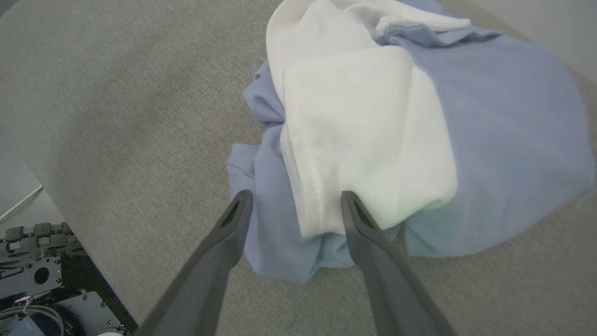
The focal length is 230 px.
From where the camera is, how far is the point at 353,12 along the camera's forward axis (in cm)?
15.9

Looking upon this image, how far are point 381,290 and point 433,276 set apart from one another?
10.9cm

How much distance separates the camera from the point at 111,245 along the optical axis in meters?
0.158

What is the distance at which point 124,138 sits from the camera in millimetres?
182

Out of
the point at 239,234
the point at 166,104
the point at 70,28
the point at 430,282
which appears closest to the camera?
the point at 239,234

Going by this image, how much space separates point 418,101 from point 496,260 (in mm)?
123

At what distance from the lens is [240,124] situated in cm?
17.7

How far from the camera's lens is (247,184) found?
0.129m

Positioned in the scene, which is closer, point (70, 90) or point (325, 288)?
point (325, 288)

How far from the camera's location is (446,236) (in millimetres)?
122

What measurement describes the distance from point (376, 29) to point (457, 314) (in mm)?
192

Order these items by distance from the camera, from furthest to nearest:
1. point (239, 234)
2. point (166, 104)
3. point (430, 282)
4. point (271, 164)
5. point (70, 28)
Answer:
1. point (70, 28)
2. point (166, 104)
3. point (430, 282)
4. point (271, 164)
5. point (239, 234)

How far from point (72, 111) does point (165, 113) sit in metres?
0.090

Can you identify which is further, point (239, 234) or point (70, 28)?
point (70, 28)

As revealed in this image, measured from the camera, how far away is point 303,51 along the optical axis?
0.142 metres

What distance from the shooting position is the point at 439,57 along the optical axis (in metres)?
0.146

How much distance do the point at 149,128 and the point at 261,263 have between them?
0.473ft

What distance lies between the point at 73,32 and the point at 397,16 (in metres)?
0.301

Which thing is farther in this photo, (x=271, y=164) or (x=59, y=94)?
(x=59, y=94)

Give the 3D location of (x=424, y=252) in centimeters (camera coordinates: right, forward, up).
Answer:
(7.4, 13.3, -5.0)

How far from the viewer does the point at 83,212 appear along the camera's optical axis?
165 mm

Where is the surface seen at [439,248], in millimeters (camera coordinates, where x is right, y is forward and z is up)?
(79, 126, -44)

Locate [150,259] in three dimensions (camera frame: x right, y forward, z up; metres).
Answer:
(-0.100, 0.154, -0.062)
